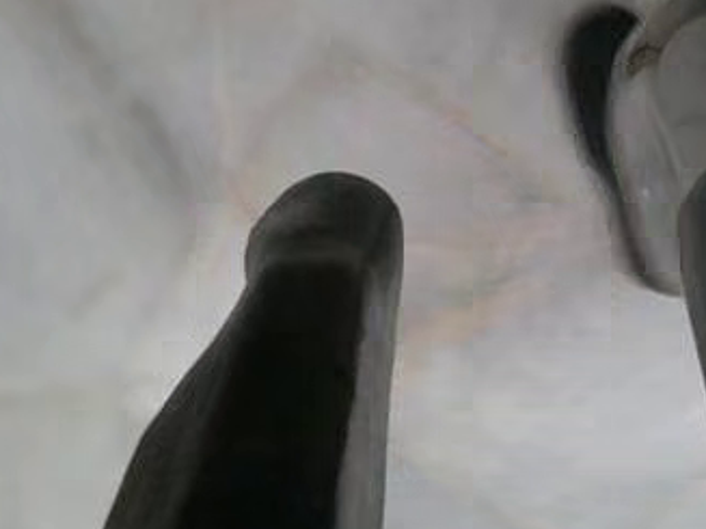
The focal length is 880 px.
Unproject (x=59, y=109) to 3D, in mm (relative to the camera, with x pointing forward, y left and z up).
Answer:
(658, 209, 113)

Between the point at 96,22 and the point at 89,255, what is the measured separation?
0.17 metres

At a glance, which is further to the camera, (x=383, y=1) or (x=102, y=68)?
(x=102, y=68)

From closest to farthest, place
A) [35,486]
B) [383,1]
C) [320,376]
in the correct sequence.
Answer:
[320,376], [383,1], [35,486]

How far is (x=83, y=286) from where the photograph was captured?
695 millimetres

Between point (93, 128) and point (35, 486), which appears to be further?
point (35, 486)

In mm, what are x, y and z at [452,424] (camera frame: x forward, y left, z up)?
(651, -73, -115)

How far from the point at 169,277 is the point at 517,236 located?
0.846ft

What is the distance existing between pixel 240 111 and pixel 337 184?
1.772 feet

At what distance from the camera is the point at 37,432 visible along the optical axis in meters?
0.75

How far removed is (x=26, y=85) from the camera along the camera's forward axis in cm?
65.9

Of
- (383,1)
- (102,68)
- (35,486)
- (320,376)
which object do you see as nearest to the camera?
(320,376)

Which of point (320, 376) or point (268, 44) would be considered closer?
point (320, 376)

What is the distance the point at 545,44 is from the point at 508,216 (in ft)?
0.39

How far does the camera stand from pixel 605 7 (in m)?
0.54

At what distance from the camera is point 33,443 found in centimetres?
75.0

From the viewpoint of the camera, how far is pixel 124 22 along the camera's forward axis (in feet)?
2.06

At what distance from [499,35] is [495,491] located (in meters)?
0.33

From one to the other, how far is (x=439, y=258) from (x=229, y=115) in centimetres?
17.7

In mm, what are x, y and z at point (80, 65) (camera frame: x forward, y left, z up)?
(644, 192, 142)

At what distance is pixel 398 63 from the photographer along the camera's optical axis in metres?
0.59

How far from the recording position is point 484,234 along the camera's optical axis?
0.60m

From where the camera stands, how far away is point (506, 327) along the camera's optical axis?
618 millimetres
